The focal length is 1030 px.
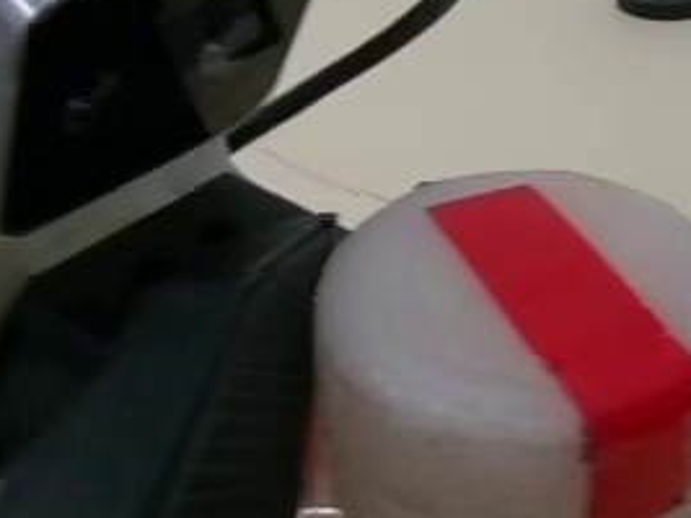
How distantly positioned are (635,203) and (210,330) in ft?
0.142

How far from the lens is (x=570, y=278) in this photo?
0.295 ft

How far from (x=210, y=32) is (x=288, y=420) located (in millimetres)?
48

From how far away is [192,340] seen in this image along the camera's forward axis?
0.078m

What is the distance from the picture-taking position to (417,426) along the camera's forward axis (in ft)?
0.272

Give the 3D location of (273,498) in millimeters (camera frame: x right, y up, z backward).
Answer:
(-5, -19, -84)

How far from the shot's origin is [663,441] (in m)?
0.081

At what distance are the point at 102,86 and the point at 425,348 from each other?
0.154ft

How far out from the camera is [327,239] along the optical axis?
0.109 metres

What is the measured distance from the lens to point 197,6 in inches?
4.29

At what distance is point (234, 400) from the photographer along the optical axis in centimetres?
7.6

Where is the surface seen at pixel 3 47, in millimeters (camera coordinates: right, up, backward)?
(-31, 19, -97)

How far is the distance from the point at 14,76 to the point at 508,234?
4.9cm

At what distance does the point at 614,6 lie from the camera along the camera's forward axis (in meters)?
0.613

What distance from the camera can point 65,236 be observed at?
0.140m

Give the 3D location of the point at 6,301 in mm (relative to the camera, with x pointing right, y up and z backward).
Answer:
(-43, -5, -140)
